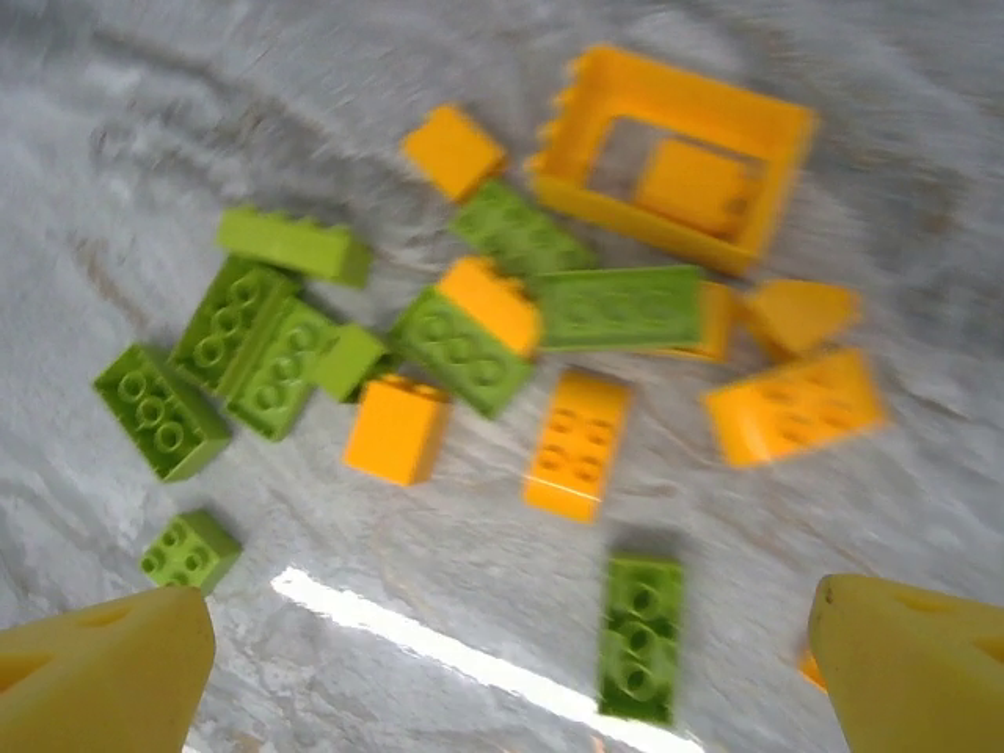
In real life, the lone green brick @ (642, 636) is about 6.5 cm long.
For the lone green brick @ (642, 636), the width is 3.2 cm.
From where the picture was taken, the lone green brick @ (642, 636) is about 25.0 cm away.
